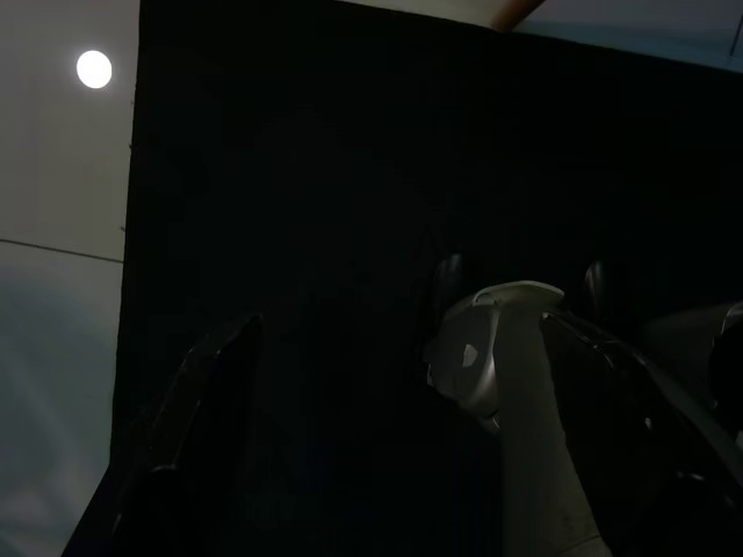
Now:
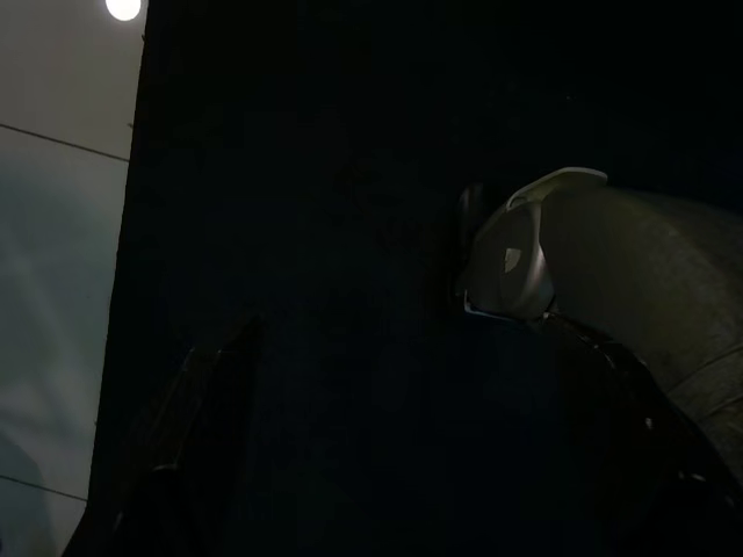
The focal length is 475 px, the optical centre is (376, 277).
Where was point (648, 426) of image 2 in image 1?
on the gripper
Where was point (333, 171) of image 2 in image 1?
[322, 259]
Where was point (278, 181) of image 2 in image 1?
[270, 274]
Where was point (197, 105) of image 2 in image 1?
[188, 209]
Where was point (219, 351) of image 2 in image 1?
on the gripper
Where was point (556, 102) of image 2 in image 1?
[523, 180]
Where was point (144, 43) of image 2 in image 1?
[134, 156]
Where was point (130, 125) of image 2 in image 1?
[122, 229]
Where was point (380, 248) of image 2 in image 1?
[372, 328]
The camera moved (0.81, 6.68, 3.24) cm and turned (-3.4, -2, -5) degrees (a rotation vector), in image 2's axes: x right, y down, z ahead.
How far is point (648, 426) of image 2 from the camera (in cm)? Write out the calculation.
Same point in image 1: it moves with the camera, so can't triangulate
Depth by eye ≈ 7.2 cm
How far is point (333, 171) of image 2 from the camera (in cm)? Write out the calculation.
Same point in image 1: (322, 259)
Lens distortion: small
Corrected for the turn = (322, 259) rotated by (3.4, 2, 5) degrees = (342, 227)
Shift in y = 227 - 171 = 56 px
Pixels from centre = 227 - 277 = -50 px
Depth = (focal length × move down - pixels from centre × move ahead) / shift = (475 × 6.68 - (-50) × 3.24) / 56 = (3173 - (-162)) / 56 = 3335 / 56 = 59.6 cm
